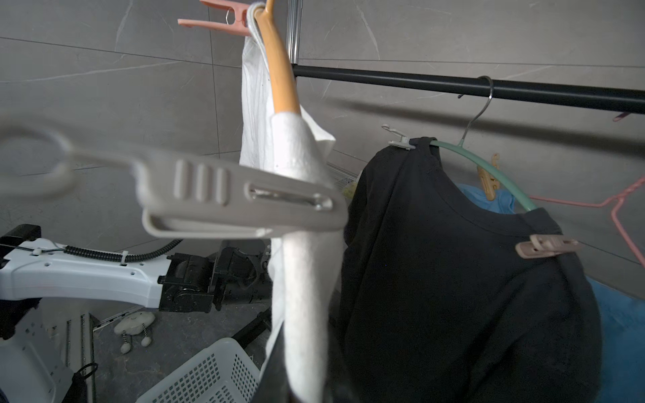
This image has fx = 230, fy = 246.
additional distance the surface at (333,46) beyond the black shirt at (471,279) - 41 centimeters
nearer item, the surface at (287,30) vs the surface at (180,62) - The surface at (180,62)
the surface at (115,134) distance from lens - 58 centimeters
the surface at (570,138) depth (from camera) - 38 centimeters
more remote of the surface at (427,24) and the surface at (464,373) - The surface at (427,24)
